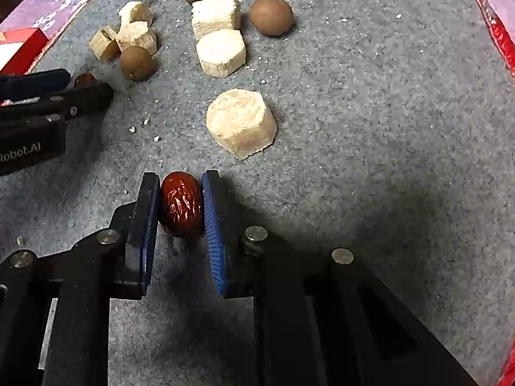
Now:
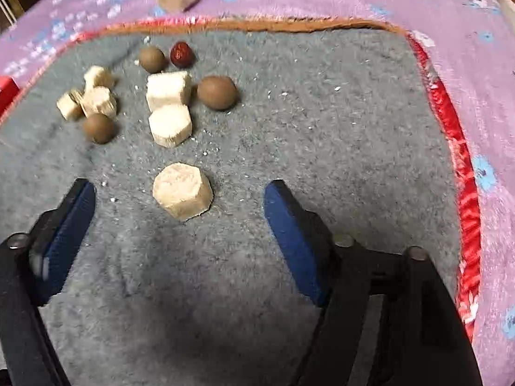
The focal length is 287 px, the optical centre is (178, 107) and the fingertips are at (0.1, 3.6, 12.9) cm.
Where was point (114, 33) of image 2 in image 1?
out of view
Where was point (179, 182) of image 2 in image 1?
[239, 109]
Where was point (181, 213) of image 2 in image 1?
[241, 146]
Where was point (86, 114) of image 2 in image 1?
[122, 50]
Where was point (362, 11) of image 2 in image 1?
out of view
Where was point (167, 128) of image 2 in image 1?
[218, 54]
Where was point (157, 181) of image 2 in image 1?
[211, 110]
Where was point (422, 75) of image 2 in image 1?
[480, 9]
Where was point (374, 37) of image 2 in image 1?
out of view
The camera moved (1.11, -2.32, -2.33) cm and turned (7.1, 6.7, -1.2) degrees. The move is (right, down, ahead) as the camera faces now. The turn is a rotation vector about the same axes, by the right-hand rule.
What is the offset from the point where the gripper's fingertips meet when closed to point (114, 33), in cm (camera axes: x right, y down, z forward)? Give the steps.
Same point in image 1: out of view, so can't triangulate
Depth ≈ 31.5 cm
Right of the camera ≈ -7.2 cm
Down from the camera ≈ -8.4 cm
Offset = (right, down, depth) − fingertips = (-7.2, -8.4, 31.5) − (0.1, 3.6, 12.9) = (-7.3, -12.0, 18.6) cm
Between the fingers? no
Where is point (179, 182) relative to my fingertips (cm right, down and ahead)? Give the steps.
Same point in image 1: (239, 109)
Lens distortion: small
Corrected for the turn = (239, 109) rotated by (-7.1, -6.7, 1.2) degrees = (205, 145)
Disparity in y = 145 − 182 = -37 px
Pixels from centre = 145 − 107 = 38 px
Depth = (focal length × move down − pixels from centre × move ahead) ÷ disparity = (287 × (-2.32) − 38 × (-2.33)) ÷ (-37) = (-665.84 − (-88.54)) ÷ (-37) = -577.3 ÷ (-37) = 15.6 cm
Right of the camera = (x − centre x) × depth ÷ focal length = (179 − 178) × 15.6 ÷ 287 = 0.1 cm
Down from the camera = (y − centre y) × depth ÷ focal length = (182 − 107) × 15.6 ÷ 287 = 4.1 cm
Offset = (right, down, depth) − fingertips = (0.1, 4.1, 15.6) − (0.1, 3.6, 12.9) = (0.0, 0.5, 2.7) cm
Between the fingers? no
